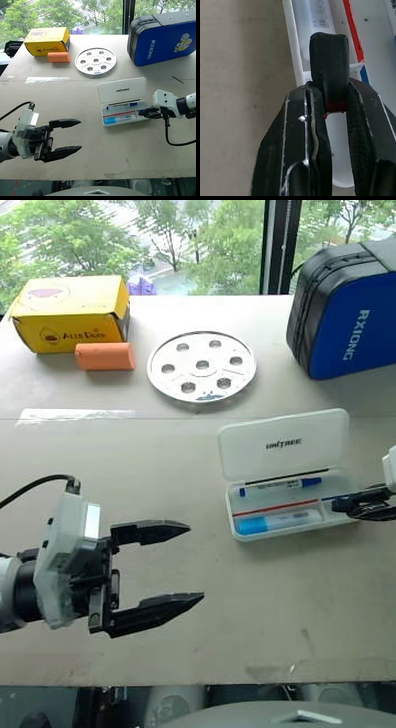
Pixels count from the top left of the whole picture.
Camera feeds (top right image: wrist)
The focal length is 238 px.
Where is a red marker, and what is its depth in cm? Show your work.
Position in the image: (329, 63)
Endpoints: (328, 34), (332, 112)
Size in pixels = sqrt((332 - 328)^2 + (112 - 34)^2) = 78 px
True size: about 3.1 cm
Distance = focal length * true size / size in pixels = 238 * 3.1 / 78 = 9.5 cm
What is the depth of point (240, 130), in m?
0.133
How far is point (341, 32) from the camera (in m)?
0.147
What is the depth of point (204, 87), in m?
0.139
